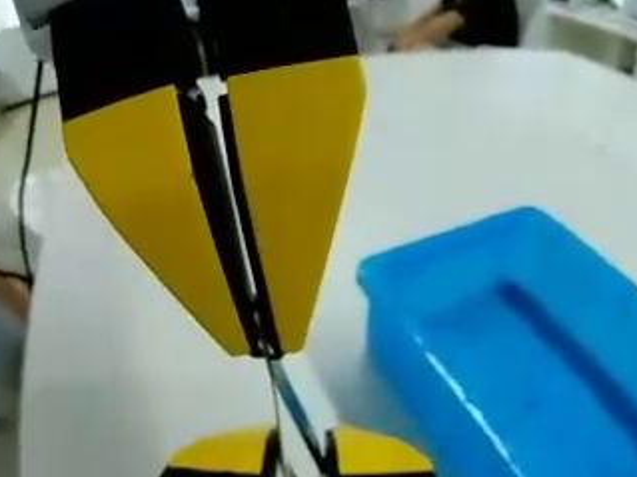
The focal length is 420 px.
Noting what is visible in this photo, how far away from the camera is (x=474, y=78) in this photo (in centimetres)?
64.6

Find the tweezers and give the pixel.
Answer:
[296, 410]

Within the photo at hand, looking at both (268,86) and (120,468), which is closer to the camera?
(268,86)

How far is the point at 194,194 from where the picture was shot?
0.064 m

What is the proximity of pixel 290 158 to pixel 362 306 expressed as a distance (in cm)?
18.9

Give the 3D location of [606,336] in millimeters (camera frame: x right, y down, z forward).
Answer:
(151, 52, 181)

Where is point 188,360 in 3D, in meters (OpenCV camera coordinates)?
(-0.068, 0.065, 0.211)

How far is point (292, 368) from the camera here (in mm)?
208

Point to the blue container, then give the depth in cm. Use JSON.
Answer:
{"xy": [552, 380], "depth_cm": 18.7}

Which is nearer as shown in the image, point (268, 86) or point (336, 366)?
point (268, 86)

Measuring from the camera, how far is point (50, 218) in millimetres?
325

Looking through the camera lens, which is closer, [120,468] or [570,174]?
[120,468]

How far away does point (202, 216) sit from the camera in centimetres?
6.5

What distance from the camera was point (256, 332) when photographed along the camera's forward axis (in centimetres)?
7.5

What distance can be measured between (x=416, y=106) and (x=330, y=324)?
38.0 cm

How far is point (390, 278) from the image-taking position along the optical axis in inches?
7.93

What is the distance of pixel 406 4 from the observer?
3585 millimetres

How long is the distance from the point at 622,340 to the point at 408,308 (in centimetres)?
11.9

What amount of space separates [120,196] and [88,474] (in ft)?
0.535
